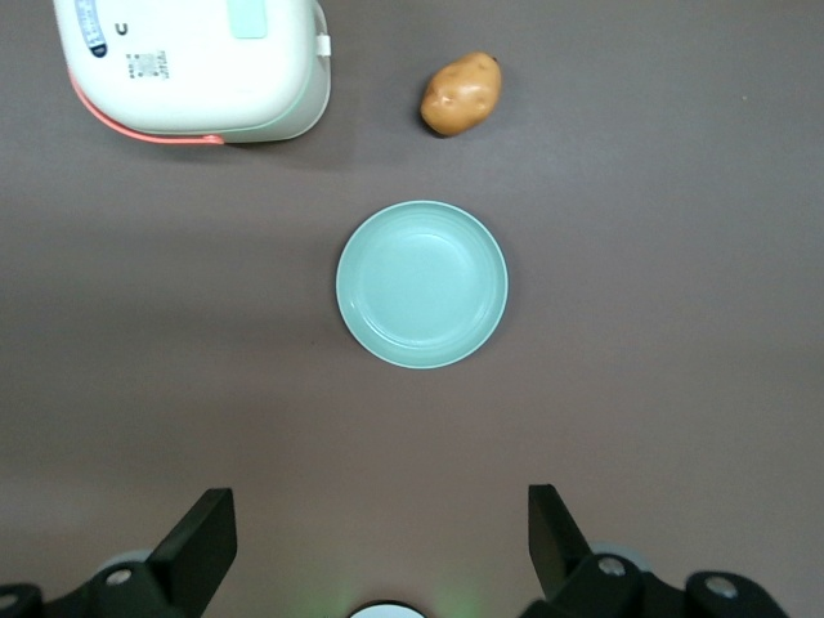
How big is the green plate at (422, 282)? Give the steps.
Real size ~ 20.2 cm
Edges: (335, 285), (507, 285)
Size in pixels = 507 - 335 = 172 px
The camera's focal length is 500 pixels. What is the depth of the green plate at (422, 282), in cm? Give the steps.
Distance from the camera = focal length * real size / size in pixels = 500 * 20.2 / 172 = 58.7 cm
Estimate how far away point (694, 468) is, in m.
0.66
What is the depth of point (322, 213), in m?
0.58
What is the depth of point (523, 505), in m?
0.67
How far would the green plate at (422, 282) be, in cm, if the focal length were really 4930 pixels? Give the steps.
Distance from the camera = focal length * real size / size in pixels = 4930 * 20.2 / 172 = 579.0 cm
